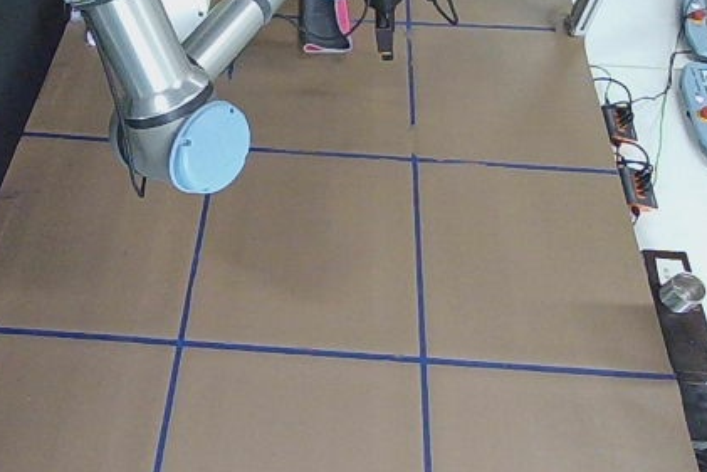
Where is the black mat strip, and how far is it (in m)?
(694, 353), 1.052 m
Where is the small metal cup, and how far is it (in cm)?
(677, 293), 108.3 cm
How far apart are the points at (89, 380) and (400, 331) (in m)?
0.508
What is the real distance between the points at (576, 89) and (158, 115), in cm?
99.8
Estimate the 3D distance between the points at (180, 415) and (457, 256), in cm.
54.4
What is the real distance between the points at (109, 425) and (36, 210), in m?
0.434
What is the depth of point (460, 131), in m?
1.282
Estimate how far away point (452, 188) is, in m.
1.198
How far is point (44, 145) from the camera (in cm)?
125.7
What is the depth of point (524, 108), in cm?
131.6
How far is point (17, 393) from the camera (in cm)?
97.7
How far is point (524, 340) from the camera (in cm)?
103.1
